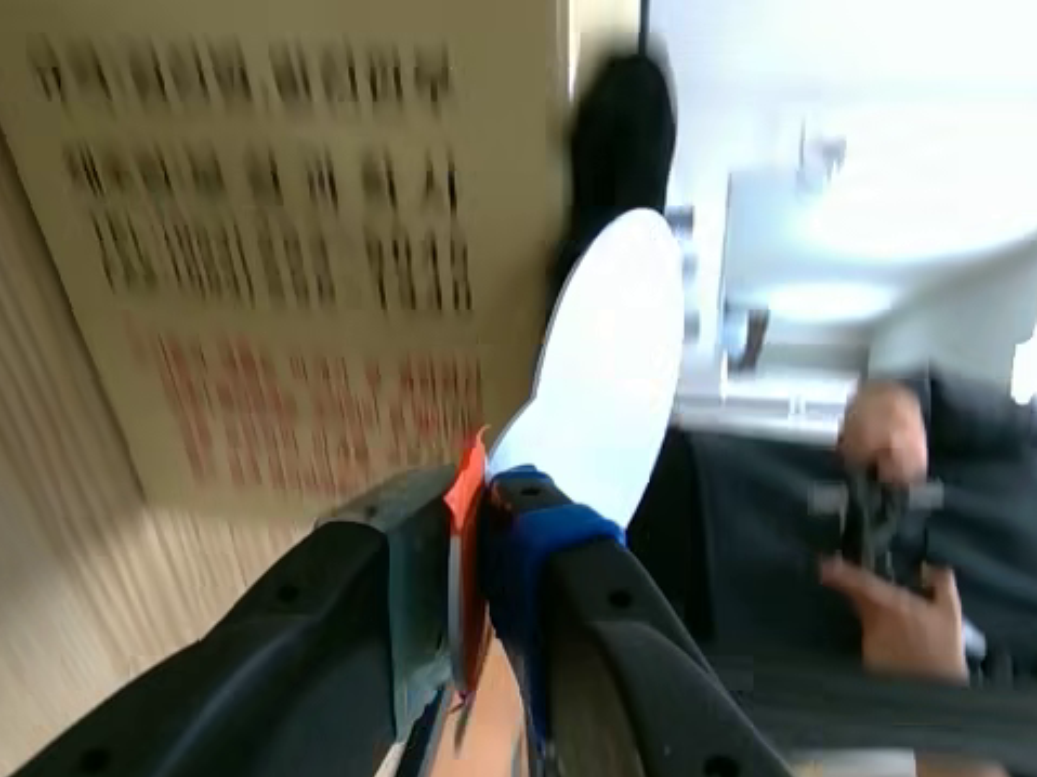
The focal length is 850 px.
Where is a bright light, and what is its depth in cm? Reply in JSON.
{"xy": [802, 304], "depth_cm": 323.2}
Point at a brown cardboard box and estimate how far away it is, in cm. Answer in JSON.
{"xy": [293, 174], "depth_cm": 13.6}
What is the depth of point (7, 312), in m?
0.15
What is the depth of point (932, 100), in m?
2.61
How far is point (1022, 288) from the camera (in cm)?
268.1
